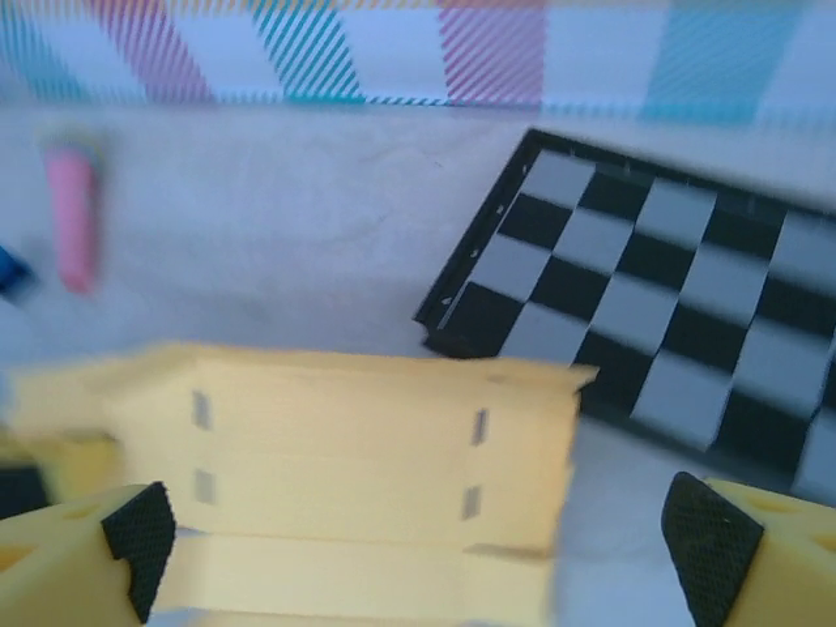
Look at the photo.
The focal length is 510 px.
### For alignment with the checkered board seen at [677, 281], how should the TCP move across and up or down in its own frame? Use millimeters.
It's 158 mm right and 45 mm down.

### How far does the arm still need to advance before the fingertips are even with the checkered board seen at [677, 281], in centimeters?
21.9 cm or so.

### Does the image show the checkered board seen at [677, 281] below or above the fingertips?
In the image, the checkered board seen at [677, 281] is above the fingertips.

